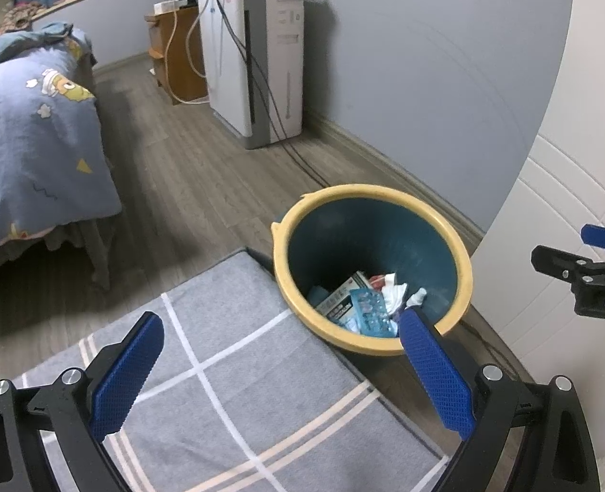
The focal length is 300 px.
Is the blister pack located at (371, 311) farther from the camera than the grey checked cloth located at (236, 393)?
yes
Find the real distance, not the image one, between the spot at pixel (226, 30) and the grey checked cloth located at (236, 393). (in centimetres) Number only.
92.9
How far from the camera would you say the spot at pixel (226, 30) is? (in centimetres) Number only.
70.1
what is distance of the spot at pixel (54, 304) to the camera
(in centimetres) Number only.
53.5
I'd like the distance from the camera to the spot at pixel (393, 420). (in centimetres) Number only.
25.2
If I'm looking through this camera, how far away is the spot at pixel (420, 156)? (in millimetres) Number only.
741
